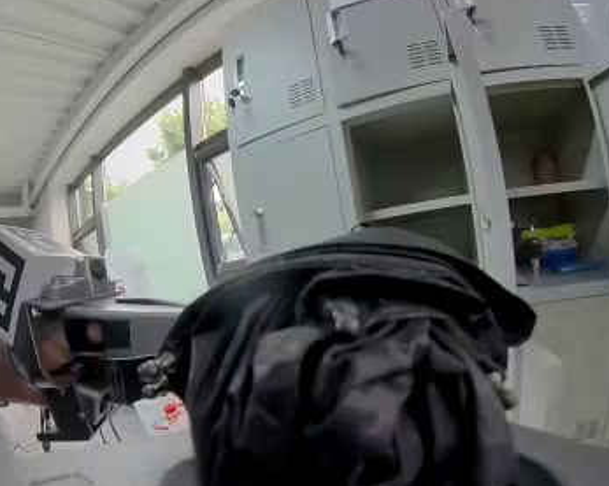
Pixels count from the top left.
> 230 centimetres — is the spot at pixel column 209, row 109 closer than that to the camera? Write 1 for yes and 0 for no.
1
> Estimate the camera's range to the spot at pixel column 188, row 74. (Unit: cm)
~169 centimetres
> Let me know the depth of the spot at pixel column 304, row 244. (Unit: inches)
~24 inches
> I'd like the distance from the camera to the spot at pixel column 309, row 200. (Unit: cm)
~61 centimetres
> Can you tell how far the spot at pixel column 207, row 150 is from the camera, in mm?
~1650 millimetres
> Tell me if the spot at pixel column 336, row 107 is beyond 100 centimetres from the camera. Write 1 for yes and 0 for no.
0
